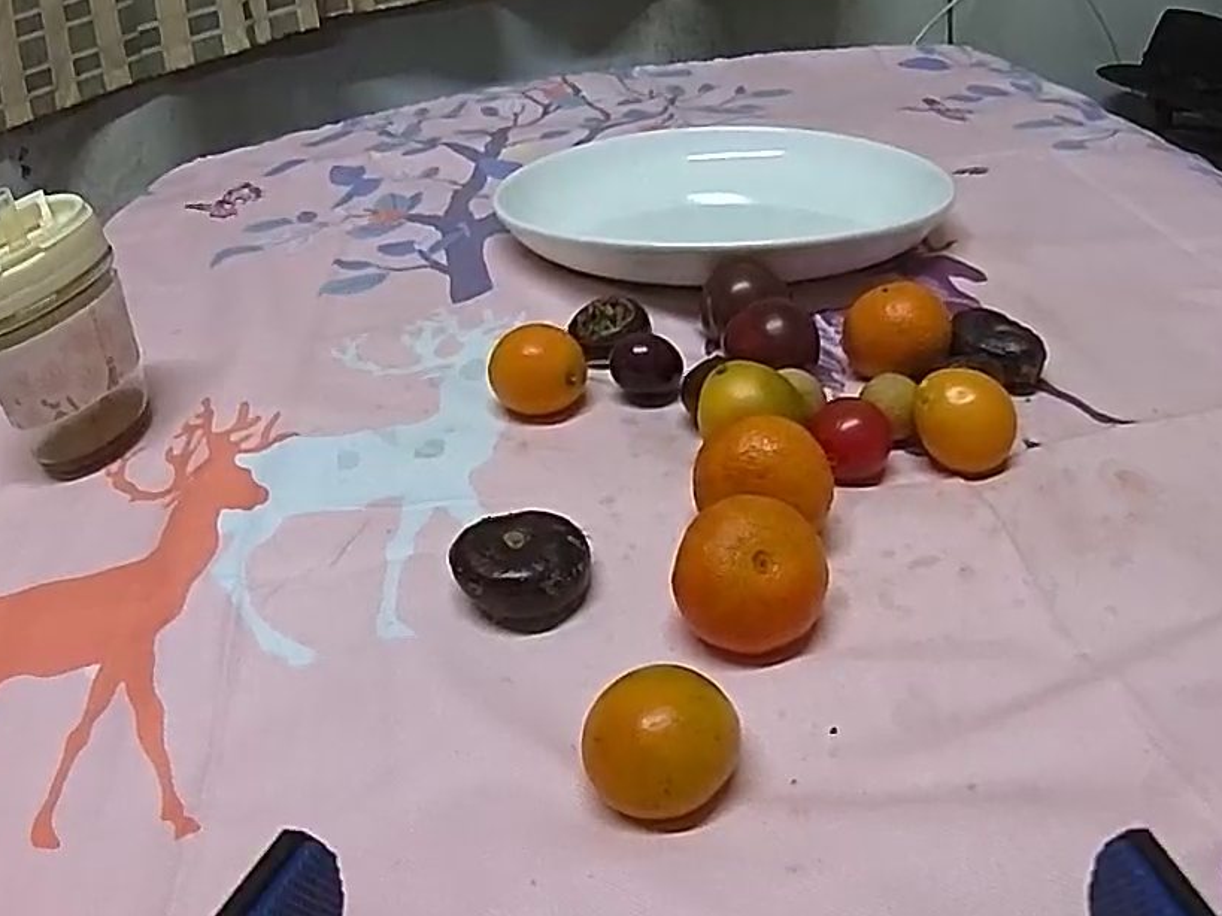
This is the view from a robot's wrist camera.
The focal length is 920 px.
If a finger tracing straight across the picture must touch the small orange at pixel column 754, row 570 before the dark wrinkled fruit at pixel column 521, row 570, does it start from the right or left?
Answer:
right
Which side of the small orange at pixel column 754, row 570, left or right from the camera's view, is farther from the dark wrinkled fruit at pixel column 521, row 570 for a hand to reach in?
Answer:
right
